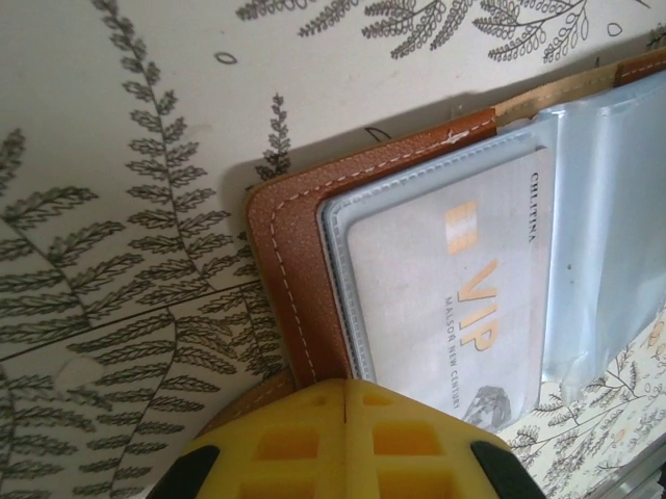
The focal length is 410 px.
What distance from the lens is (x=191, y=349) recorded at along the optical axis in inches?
3.02

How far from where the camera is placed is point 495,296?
10.5 cm

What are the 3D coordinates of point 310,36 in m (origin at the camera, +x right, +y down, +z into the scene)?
(-0.004, -0.036, 0.068)

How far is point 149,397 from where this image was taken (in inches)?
2.99

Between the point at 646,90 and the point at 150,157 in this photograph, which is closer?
the point at 150,157

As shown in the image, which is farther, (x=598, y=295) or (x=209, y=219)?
(x=598, y=295)

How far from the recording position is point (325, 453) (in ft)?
0.203

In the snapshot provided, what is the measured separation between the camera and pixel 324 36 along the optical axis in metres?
0.069

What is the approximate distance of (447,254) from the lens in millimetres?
91

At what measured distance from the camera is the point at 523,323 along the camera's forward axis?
118mm

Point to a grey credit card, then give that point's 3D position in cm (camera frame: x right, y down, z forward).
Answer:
(458, 301), at (3.0, 1.3, 9.8)

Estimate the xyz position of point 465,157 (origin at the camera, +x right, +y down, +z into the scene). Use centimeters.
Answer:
(2.7, -2.0, 8.6)

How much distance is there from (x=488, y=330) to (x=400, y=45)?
7.4 centimetres

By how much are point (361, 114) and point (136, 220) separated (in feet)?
0.145

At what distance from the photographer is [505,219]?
0.097 metres

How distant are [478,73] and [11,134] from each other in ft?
0.277

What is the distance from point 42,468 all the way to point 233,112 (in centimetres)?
7.0

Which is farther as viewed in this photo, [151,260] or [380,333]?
[380,333]
